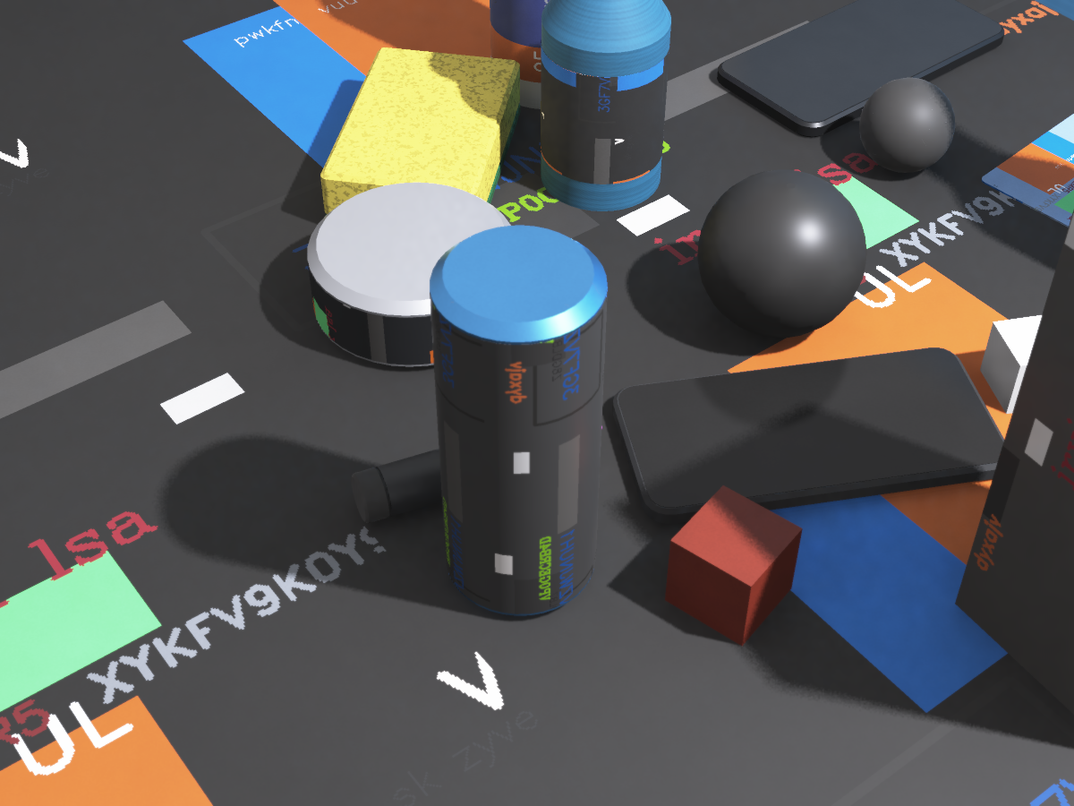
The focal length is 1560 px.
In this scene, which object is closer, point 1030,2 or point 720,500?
point 720,500

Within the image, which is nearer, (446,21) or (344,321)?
(344,321)

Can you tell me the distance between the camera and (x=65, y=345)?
638 mm

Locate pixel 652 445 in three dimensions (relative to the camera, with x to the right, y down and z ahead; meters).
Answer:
(0.043, 0.016, 0.586)

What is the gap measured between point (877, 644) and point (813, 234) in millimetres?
160

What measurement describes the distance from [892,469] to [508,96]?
0.860ft

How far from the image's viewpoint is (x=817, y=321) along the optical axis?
0.61m

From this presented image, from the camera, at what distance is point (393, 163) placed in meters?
0.68

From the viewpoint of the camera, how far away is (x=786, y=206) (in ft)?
1.96

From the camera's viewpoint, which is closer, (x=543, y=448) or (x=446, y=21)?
(x=543, y=448)

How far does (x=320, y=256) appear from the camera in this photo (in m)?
0.62

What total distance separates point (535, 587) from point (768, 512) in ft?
0.27

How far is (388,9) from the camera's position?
0.83 metres

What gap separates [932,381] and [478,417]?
0.730 feet

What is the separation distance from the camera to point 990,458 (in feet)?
1.91

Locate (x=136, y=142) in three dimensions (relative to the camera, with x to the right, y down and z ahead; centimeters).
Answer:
(-19.0, -12.3, 74.0)

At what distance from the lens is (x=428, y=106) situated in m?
0.71

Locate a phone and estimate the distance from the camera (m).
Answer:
(855,58), 0.778 m
